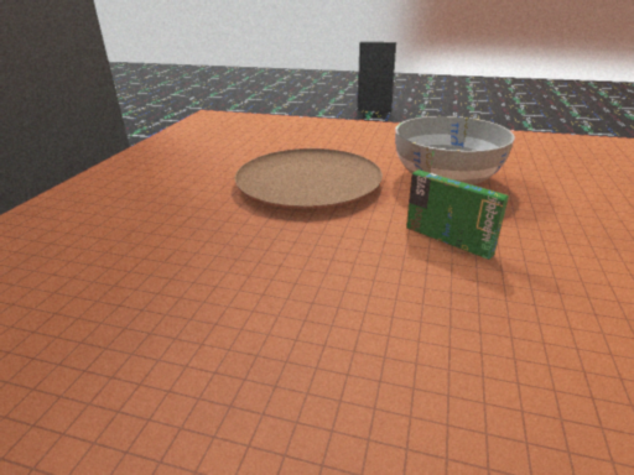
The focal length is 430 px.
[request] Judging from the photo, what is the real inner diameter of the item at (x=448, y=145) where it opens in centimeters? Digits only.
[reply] 10
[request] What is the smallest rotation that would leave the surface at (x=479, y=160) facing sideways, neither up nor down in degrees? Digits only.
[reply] 4
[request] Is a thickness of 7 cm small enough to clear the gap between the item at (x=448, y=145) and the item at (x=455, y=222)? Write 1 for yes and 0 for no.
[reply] 0
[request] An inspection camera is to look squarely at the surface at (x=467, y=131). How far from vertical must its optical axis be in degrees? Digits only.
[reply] 81
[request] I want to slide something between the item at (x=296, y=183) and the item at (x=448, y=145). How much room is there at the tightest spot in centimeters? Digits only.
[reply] 2
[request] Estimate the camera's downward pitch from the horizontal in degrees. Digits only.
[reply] 31
